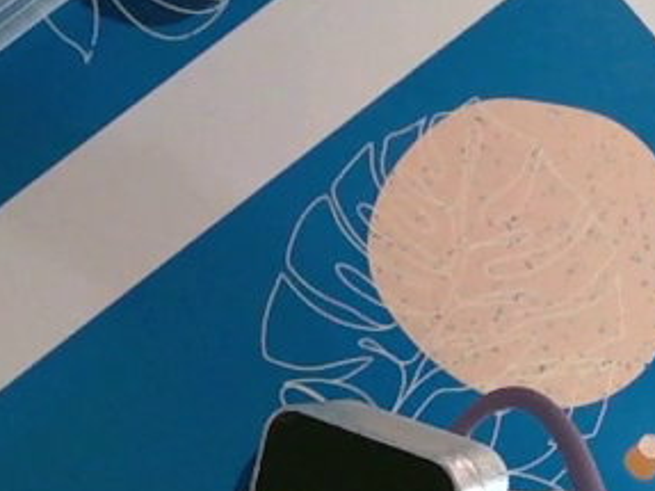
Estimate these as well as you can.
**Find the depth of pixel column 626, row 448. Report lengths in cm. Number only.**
66.7

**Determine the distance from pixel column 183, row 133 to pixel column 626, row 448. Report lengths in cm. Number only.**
40.5

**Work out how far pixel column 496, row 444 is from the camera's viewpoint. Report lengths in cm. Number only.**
66.4

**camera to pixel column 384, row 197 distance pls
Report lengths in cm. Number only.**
68.4

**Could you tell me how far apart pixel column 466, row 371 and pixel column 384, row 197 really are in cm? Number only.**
14.3

